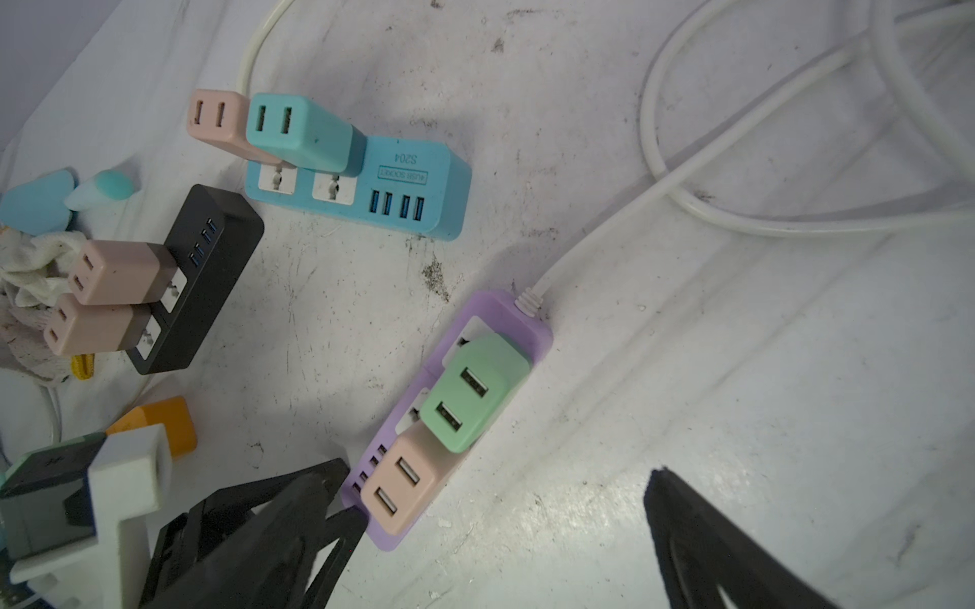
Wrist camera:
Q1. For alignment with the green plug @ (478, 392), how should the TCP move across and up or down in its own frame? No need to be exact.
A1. 1 mm to the right; 22 mm down

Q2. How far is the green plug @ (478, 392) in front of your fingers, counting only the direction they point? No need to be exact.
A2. about 62 mm

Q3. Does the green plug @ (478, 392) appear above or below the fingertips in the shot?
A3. above

